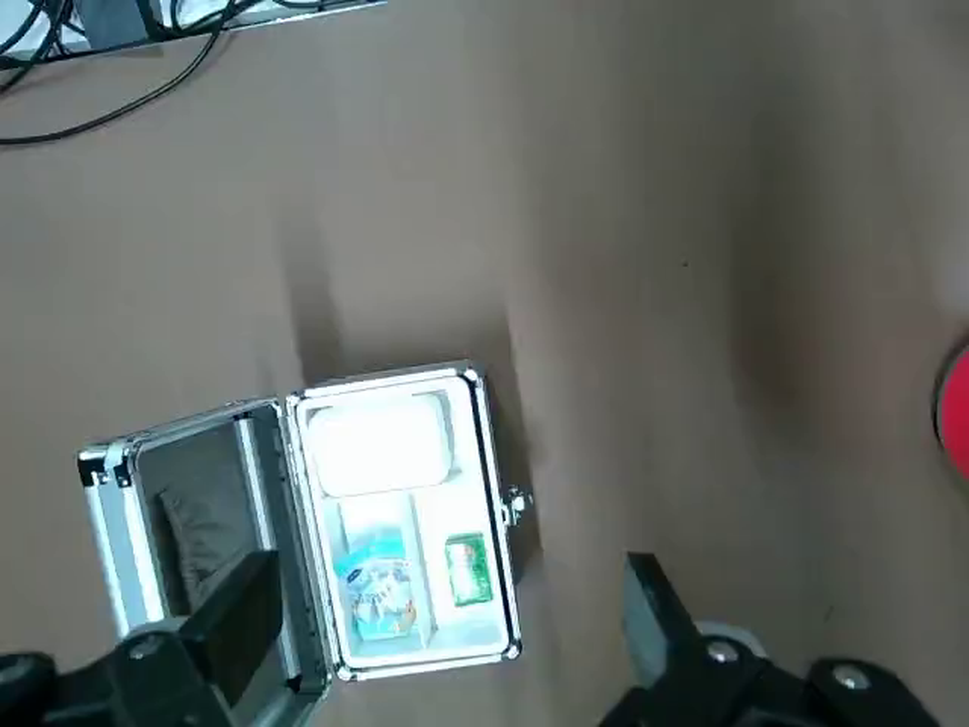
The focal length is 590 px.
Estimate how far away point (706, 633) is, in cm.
10.5
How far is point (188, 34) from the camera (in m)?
0.57
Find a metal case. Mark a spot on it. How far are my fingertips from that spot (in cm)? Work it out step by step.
Where the fingertips would meet: pixel (456, 562), depth: about 15.6 cm
Metal case: pixel (274, 453), depth: about 48.1 cm
Ahead = object depth - fingertip depth = 48.1 - 15.6 = 32.5 cm
Right of the fingertips: about -16.6 cm
Down from the fingertips: about 1.6 cm
Total distance = sqrt(ahead^2 + right^2 + down^2) = sqrt(32.5^2 + (-16.6)^2 + 1.6^2) = 36.5 cm
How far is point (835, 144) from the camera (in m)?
0.57
